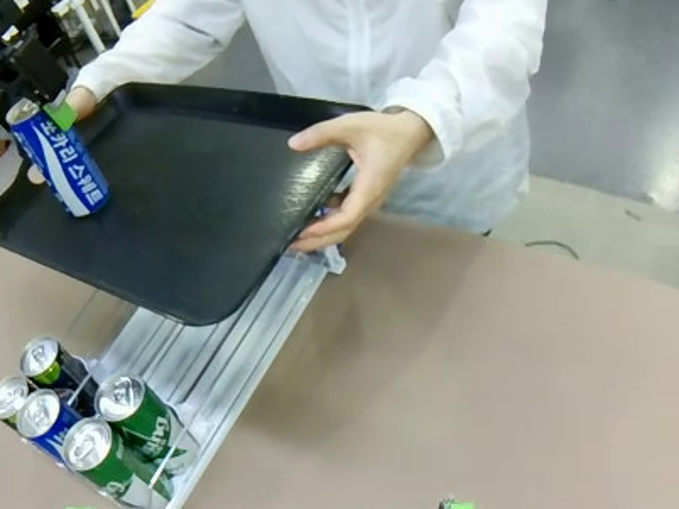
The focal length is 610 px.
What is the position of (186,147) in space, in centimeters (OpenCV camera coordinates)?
(-16.8, -12.1, 66.7)

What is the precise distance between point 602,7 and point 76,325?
9.560 feet

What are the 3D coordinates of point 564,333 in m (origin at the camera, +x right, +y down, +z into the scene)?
(0.242, 0.080, 0.624)

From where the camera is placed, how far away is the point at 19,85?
46.3 centimetres

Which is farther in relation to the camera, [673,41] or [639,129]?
[673,41]

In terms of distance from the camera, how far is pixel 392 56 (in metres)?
0.695

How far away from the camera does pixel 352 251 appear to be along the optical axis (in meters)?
0.762

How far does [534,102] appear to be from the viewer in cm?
231.8

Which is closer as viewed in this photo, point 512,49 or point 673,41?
point 512,49

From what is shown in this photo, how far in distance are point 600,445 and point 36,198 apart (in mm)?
678

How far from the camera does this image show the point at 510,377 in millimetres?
607

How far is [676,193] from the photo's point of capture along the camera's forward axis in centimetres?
187.7

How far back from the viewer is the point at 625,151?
2.049 metres

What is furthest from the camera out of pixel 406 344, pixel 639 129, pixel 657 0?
pixel 657 0

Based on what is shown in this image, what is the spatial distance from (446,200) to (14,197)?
57.1 centimetres

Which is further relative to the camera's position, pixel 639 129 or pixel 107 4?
pixel 107 4

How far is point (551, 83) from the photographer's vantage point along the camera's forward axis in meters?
2.384

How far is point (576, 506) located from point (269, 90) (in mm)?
2523

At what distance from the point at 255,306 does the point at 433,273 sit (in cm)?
21.4

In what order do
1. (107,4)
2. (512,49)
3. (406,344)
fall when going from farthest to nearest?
1. (107,4)
2. (406,344)
3. (512,49)

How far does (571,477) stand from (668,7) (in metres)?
2.997

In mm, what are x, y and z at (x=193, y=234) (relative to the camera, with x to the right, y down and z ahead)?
(-137, -20, 570)

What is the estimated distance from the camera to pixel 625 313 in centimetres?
62.4
